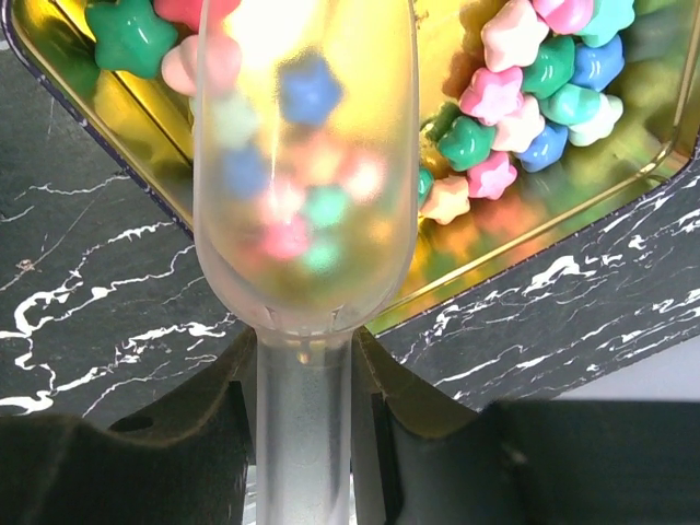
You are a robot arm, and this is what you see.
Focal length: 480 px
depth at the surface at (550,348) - 41.5 cm
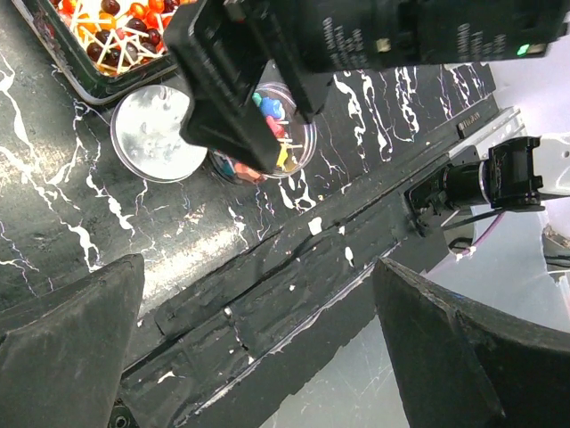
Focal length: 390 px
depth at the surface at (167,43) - 15.4 cm
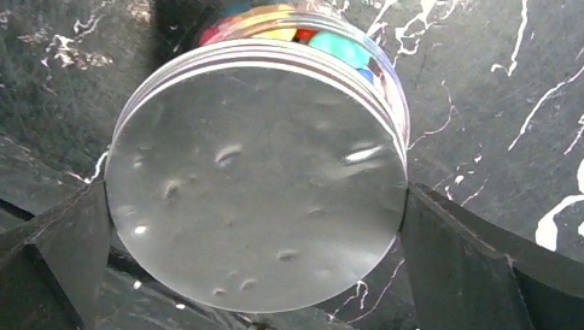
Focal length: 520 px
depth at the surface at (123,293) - 28.0 cm
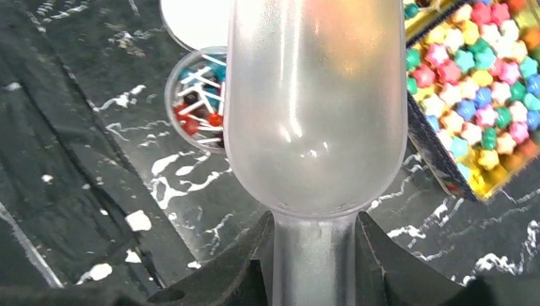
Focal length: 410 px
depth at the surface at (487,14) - 40.2 cm
